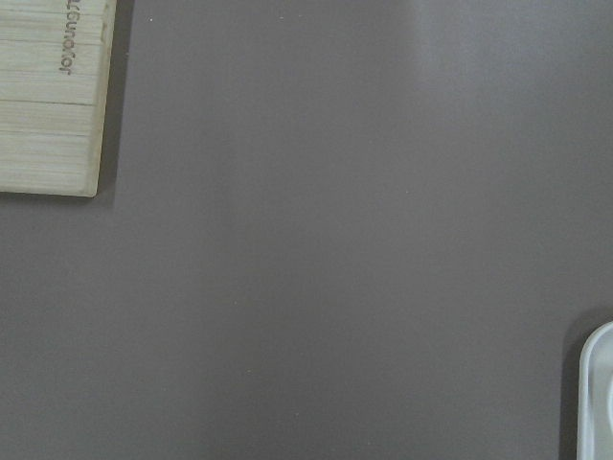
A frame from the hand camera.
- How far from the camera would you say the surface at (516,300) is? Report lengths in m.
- 0.326 m
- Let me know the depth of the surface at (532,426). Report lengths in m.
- 0.319 m
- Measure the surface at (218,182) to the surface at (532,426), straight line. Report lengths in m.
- 0.288 m
